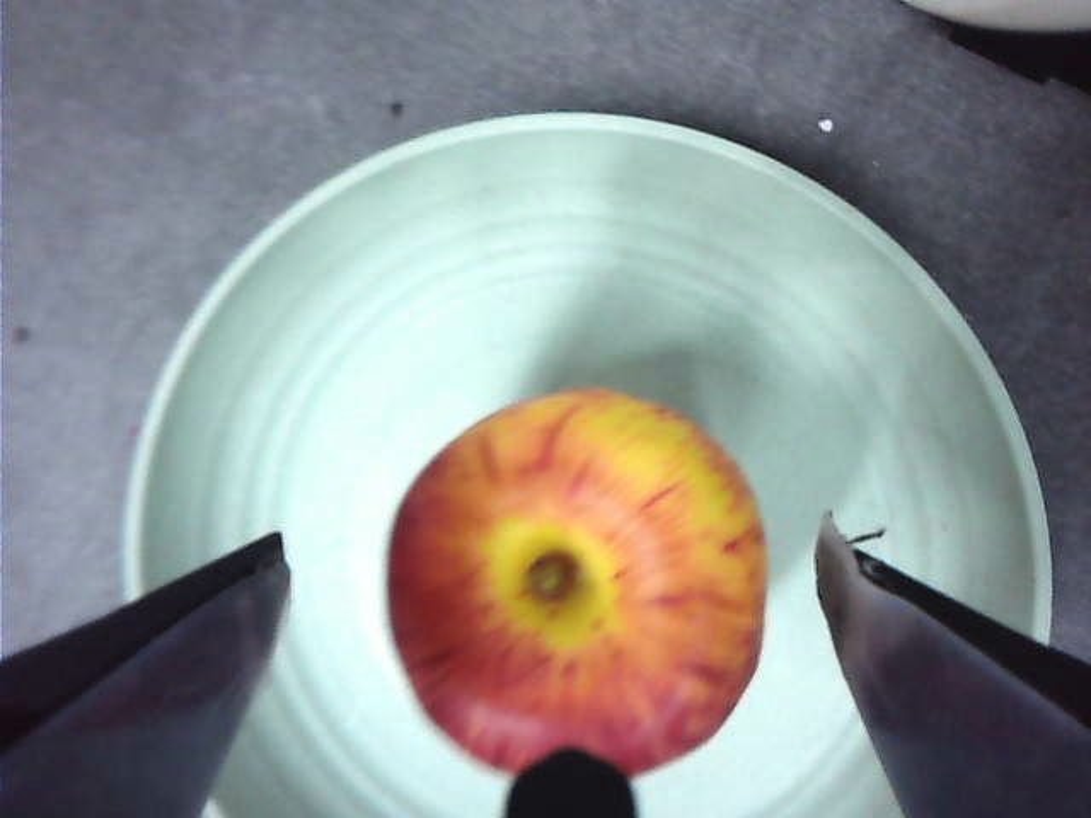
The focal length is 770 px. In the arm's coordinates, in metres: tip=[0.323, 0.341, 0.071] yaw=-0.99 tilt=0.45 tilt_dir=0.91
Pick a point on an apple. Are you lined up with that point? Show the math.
Apple: at (578, 581)
Spot straight below the gripper: (558, 555)
Gap right in the image ≈ 0.004 m
Gap up in the image ≈ -0.003 m
Image right, in the arm's axes = (cos(yaw), sin(yaw)) = (cos(-0.99), sin(-0.99)) = (0.549, -0.836)
Image up, in the arm's axes = (-sin(yaw), cos(yaw)) = (0.836, 0.549)
Move = gap right · image right + gap up · image up = 0.004 · (0.549, -0.836) + (-0.003) · (0.836, 0.549) = (0.000, -0.005) m
Goal = tip + move = (0.323, 0.341) + (0.000, -0.005) = (0.323, 0.336) m
Length of the move = √(0.000² + (-0.005)²) = 0.005 m
Lined up (within 0.02 m)? 0.005 < 0.02, so yes
